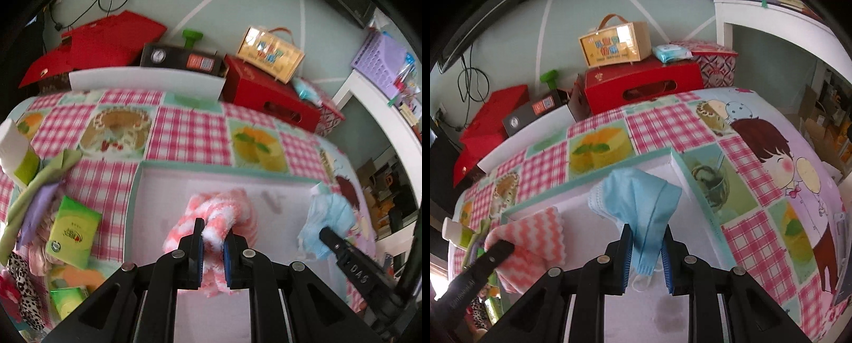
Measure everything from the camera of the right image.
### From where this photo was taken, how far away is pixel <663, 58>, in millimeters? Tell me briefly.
Looks like 356 mm.

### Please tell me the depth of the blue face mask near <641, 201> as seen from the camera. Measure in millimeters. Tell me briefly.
Somewhere near 109 mm.

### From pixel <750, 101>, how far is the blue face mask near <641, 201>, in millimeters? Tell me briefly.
Looks like 352 mm.

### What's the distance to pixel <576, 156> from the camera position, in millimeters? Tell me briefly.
Approximately 261 mm.

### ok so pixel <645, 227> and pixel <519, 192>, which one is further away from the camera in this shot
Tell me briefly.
pixel <519, 192>

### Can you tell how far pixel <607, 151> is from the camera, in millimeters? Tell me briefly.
Looks like 253 mm.

